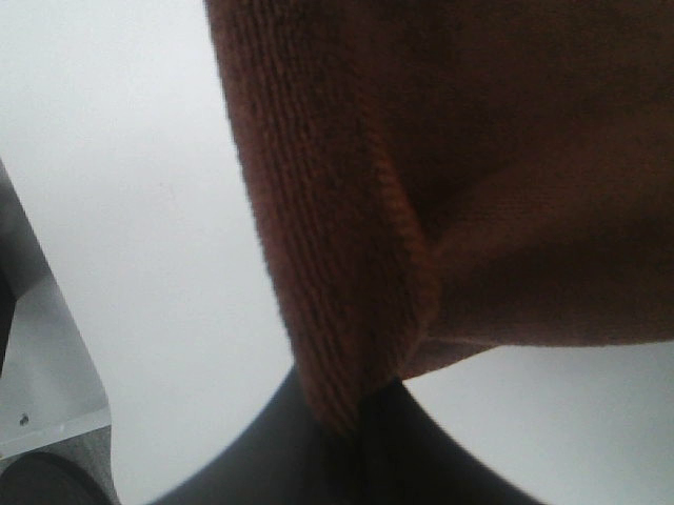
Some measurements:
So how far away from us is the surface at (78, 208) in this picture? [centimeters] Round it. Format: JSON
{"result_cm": 22}
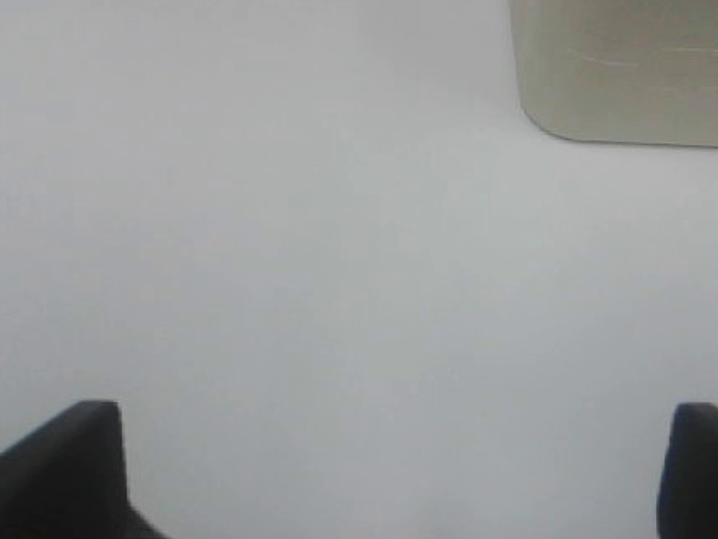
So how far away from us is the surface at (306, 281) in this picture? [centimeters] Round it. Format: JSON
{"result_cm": 40}
